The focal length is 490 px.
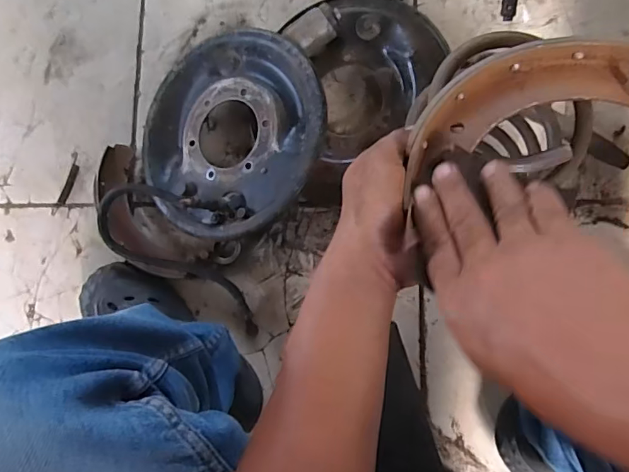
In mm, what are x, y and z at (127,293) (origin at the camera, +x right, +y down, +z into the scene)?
(-244, 74, 635)

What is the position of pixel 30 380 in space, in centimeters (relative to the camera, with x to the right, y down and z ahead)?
(-14.0, 7.1, 24.0)

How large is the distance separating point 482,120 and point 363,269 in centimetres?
13.5

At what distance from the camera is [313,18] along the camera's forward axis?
0.600m

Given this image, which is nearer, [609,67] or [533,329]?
[533,329]

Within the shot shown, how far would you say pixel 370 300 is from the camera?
29.9cm

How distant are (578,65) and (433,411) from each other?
1.468 ft

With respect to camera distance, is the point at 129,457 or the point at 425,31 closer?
the point at 129,457

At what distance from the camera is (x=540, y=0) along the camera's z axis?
2.177 ft

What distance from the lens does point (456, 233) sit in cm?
27.2

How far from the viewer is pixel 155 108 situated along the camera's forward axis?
0.682m

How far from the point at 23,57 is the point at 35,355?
633 millimetres

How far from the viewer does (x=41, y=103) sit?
72.3cm

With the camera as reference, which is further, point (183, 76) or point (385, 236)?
point (183, 76)

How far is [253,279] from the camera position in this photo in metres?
0.673

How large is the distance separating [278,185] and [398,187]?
31.3cm

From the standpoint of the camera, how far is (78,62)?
72.3 cm

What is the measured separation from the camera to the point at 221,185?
0.634 metres

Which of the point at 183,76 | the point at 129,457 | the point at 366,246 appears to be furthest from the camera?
the point at 183,76

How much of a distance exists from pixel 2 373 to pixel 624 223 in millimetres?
676

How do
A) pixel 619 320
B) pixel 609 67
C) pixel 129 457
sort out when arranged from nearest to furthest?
pixel 619 320
pixel 129 457
pixel 609 67

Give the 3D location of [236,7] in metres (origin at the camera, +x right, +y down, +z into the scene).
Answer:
(-0.114, -0.334, 0.711)

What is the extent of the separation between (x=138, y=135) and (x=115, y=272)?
0.205 meters
